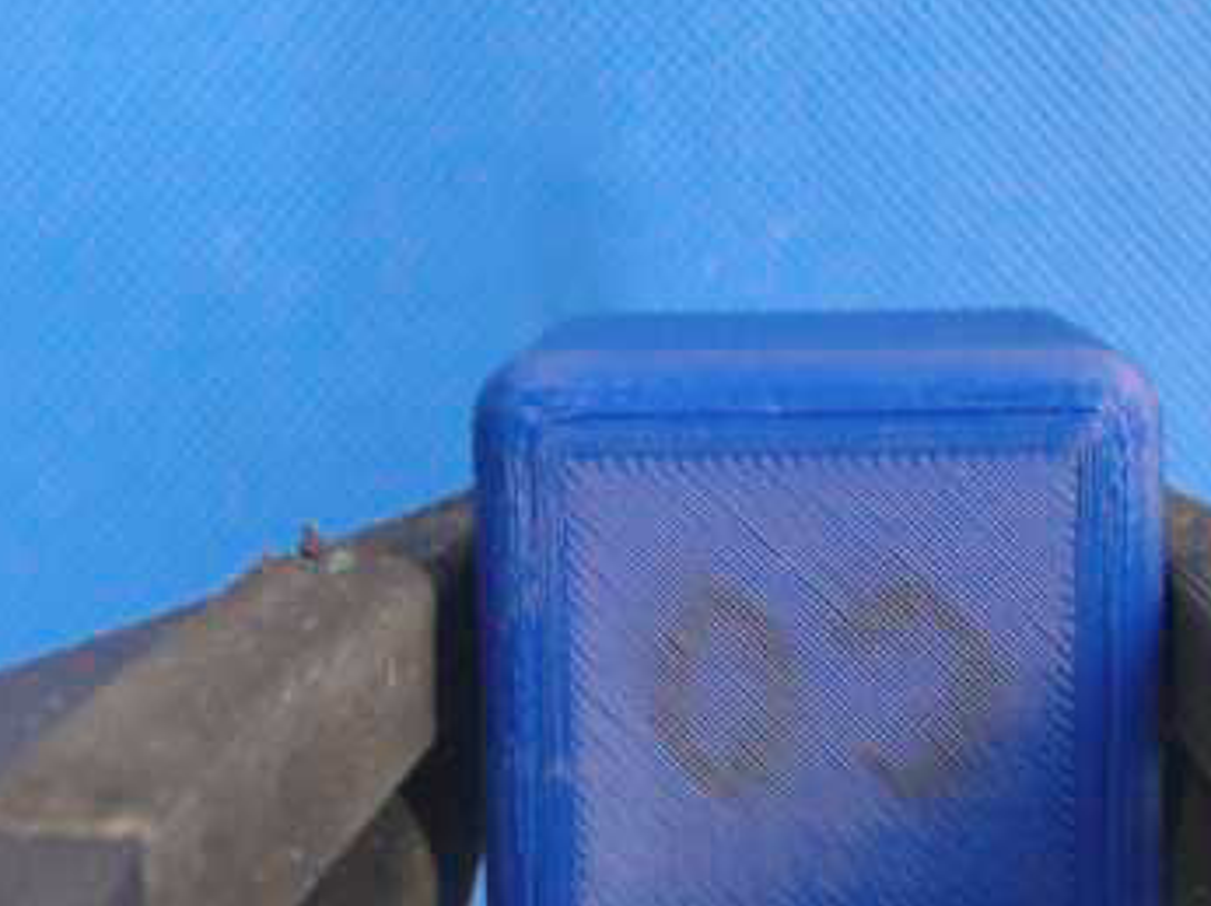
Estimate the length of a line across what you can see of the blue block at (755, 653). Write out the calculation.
Real span ≈ 3.8 cm
Edges: (480, 657), (1155, 648)
Span in the image = sqrt((1155 - 480)^2 + (657 - 648)^2) = 675 px
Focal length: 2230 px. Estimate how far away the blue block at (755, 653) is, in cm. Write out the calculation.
Depth = focal length * real span / span in the image = 2230 * 3.8 / 675 = 12.6 cm
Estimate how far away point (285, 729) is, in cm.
10.6
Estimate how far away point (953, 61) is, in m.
0.216
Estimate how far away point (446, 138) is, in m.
0.215
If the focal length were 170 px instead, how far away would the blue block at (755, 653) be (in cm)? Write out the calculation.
Depth = focal length * real span / span in the image = 170 * 3.8 / 675 = 1.0 cm
